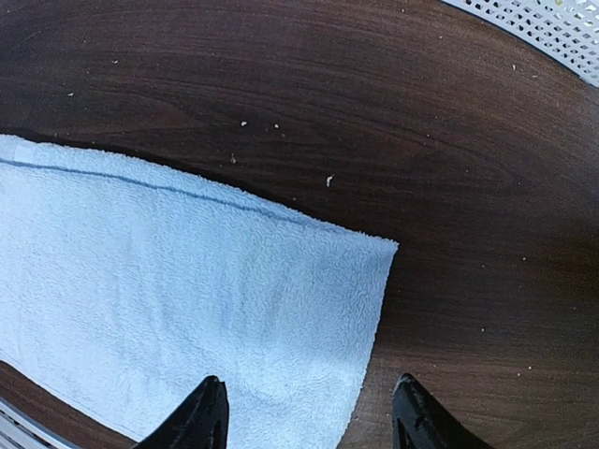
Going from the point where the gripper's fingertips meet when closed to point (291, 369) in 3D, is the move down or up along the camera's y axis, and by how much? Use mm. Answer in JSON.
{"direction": "down", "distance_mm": 31}

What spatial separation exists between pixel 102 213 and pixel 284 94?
14.4cm

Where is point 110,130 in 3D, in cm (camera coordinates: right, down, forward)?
(-14.2, -6.7, 19.6)

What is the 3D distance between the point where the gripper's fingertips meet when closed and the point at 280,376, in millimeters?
89

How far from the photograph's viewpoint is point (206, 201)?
0.181m

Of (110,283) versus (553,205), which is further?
(553,205)

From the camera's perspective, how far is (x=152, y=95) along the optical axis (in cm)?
19.9

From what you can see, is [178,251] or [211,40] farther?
[211,40]

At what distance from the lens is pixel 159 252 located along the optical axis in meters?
0.176

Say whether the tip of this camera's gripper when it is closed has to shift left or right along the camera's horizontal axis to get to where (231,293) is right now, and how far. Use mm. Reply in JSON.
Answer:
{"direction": "left", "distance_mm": 43}

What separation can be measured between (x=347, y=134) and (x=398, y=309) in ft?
0.376

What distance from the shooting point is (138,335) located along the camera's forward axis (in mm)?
168

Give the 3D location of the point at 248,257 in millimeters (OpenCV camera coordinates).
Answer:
(-31, 20, 176)

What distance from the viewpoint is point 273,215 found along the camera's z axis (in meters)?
0.185

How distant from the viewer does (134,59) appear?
20.3cm

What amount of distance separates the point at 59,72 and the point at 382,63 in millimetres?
276

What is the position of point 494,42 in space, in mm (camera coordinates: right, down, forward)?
(165, -156, 209)

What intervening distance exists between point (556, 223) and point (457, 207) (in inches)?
3.76

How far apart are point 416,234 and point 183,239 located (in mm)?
142

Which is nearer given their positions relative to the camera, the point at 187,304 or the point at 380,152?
the point at 187,304

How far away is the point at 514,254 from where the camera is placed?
19.0 cm

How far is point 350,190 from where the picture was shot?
193 millimetres

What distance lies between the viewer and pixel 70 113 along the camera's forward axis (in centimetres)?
19.8

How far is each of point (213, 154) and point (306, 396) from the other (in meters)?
0.160

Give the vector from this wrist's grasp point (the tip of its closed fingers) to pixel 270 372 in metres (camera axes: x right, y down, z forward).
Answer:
(-0.021, 0.034, 0.079)
